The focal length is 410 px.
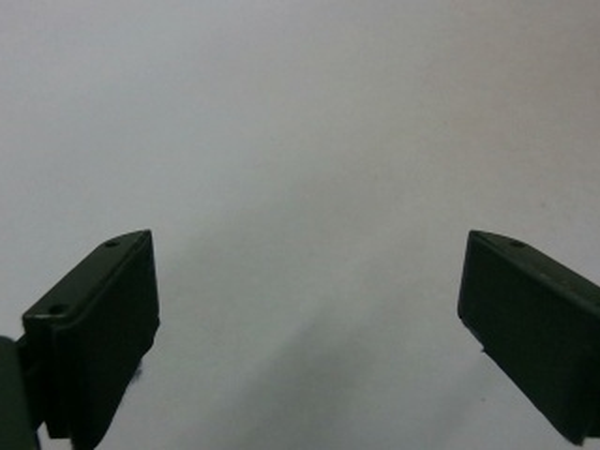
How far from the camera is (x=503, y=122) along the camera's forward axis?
0.19 m

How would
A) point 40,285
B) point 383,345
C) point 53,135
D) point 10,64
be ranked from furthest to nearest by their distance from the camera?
point 10,64 → point 53,135 → point 40,285 → point 383,345

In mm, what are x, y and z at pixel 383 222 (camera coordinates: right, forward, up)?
(34, 169, 1)

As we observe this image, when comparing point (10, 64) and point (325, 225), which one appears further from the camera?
point (10, 64)

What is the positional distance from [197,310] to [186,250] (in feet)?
0.09

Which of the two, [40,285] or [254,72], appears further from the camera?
[254,72]

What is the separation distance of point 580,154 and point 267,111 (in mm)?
144

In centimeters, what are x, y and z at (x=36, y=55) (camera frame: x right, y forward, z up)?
(-17.9, 26.5, 11.5)

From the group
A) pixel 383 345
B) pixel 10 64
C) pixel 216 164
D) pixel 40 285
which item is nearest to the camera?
pixel 383 345

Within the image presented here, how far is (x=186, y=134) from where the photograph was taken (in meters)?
0.21

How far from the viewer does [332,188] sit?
0.18 m

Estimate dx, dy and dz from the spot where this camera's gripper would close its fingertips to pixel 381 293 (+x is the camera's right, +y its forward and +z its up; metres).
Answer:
(0.027, 0.038, -0.018)

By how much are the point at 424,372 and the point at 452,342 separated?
0.048 feet

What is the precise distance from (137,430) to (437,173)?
0.503 ft

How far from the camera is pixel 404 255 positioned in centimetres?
16.0

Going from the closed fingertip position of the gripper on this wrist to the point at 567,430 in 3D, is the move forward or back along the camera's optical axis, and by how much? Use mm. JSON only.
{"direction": "back", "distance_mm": 41}

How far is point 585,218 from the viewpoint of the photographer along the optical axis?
16.3 cm

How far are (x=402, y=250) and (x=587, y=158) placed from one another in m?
0.09

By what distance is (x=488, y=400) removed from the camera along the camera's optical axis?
13.0cm

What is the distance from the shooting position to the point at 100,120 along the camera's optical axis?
220mm

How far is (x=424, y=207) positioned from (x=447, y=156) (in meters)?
0.03

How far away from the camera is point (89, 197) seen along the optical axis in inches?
7.45

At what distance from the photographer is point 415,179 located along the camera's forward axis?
7.08 inches

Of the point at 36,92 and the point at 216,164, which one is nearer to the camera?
the point at 216,164

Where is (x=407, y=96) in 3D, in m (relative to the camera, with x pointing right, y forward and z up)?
(0.054, 0.209, 0.065)

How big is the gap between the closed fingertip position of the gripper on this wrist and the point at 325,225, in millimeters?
57

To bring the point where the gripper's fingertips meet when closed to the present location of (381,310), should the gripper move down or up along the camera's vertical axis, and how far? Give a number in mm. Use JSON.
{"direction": "down", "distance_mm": 23}
